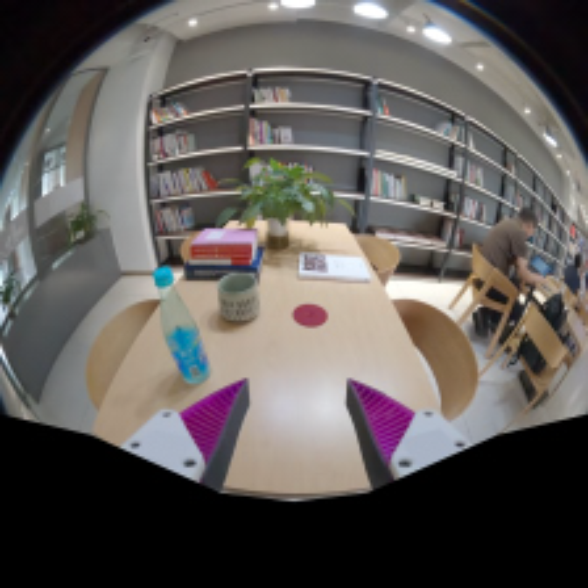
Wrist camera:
viewer distance to the spot at pixel 161,345 - 1.5 feet
the spot at pixel 158,158 z-depth - 5.6 feet
nearer of the spot at pixel 423,145 and the spot at pixel 439,274 - the spot at pixel 423,145
distance camera to the spot at pixel 166,316 - 1.0 feet
distance the spot at pixel 439,274 to the spot at pixel 423,145 - 4.7 feet
the spot at pixel 329,111 camera distance - 5.2 feet
estimated 3D distance, the spot at pixel 166,316 to the spot at pixel 329,111 - 7.1 feet
the spot at pixel 408,258 camera depth - 8.0 feet
